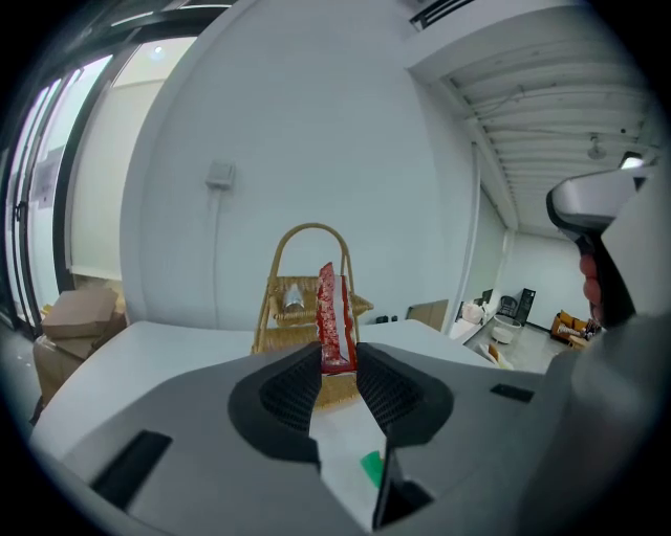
* **viewer distance to point (342, 152) (mm):** 581
* **Euclidean point (337, 224)–point (342, 152) (mm):** 314
* **relative depth point (340, 139) wrt point (242, 147) (mm):** 146
* **point (322, 310) vs point (337, 224) nearer:** point (322, 310)
* **Distance (point (286, 267), point (197, 282)) (mm):** 327
* **point (286, 267) depth from viewpoint (mm):** 574
* **range to point (197, 282) (mm):** 440
